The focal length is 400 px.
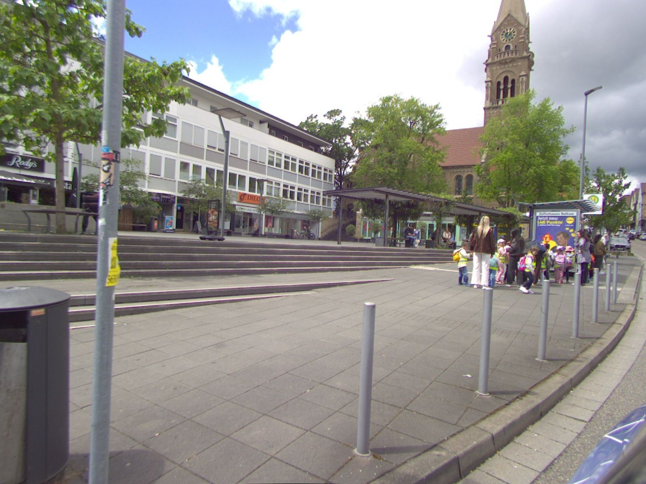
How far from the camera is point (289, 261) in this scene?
11.4 meters

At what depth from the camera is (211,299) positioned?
273 inches

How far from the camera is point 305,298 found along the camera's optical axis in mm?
7859

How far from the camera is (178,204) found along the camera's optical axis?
33879 millimetres

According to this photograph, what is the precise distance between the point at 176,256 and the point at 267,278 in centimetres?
226

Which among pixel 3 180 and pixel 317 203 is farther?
pixel 317 203

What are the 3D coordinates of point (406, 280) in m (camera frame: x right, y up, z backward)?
(2.25, -1.01, -11.07)

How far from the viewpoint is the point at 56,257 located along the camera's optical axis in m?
7.54

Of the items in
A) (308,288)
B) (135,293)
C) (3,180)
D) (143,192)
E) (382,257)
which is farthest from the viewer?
(143,192)

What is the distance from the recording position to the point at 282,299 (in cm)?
762

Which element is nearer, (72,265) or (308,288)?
(72,265)

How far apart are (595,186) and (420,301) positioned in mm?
20134

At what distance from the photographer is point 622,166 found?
2303 cm

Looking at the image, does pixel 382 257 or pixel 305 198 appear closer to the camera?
pixel 382 257

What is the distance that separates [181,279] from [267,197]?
37032 millimetres

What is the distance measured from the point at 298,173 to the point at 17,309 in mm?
45189

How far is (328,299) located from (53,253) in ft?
17.8

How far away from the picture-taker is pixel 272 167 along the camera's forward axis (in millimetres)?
44954

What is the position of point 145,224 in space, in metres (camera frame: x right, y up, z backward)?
(-12.10, 1.16, -26.50)

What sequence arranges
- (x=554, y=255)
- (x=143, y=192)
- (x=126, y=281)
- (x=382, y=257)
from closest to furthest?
(x=126, y=281) → (x=554, y=255) → (x=382, y=257) → (x=143, y=192)

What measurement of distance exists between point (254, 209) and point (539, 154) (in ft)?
104

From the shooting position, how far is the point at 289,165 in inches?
1879

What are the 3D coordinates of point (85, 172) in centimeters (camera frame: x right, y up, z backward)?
(-1684, 472, -2728)
